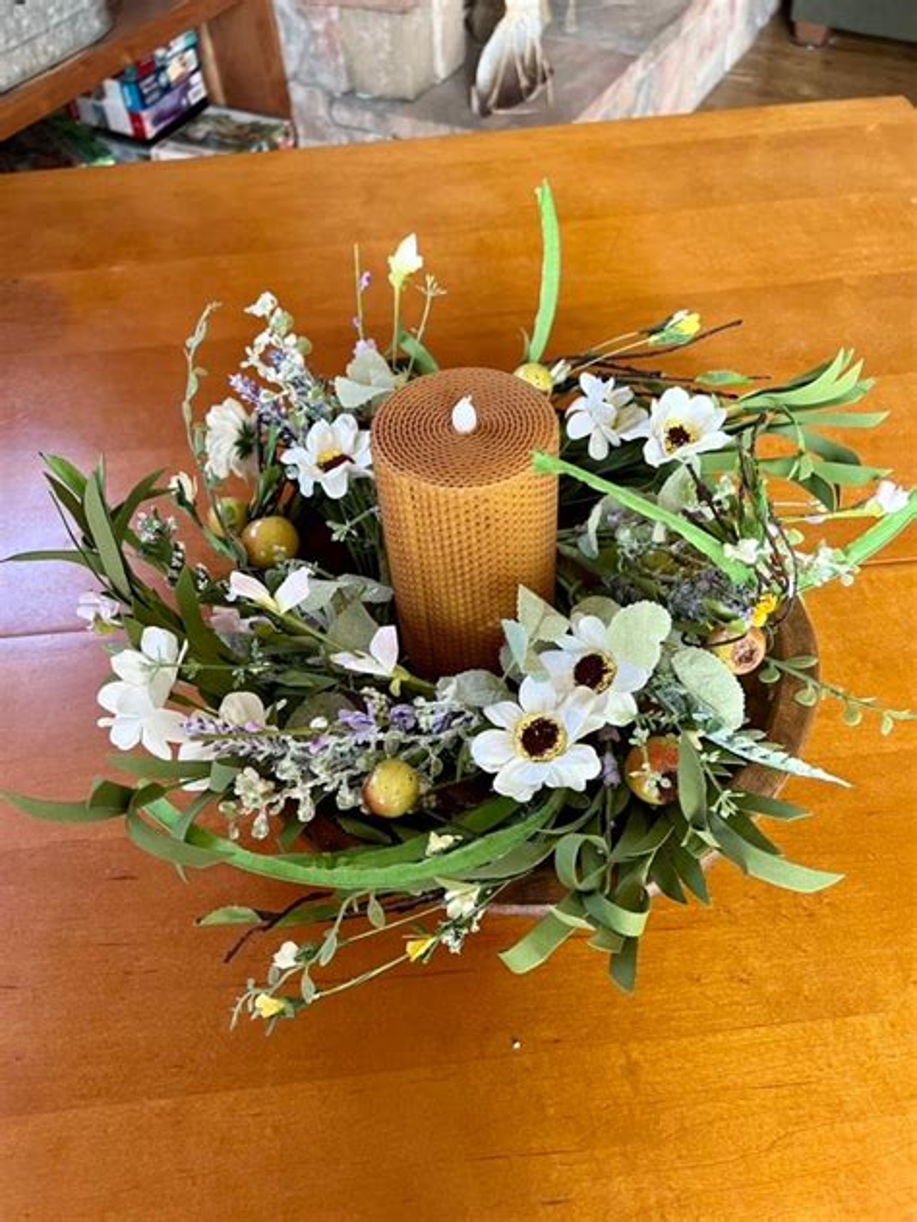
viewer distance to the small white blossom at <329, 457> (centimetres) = 90
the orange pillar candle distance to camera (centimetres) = 79
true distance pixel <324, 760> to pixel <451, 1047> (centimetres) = 17
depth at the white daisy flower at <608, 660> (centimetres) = 78
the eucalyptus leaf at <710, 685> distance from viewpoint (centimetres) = 78
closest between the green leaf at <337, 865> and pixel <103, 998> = green leaf at <337, 865>
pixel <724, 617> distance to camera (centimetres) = 81
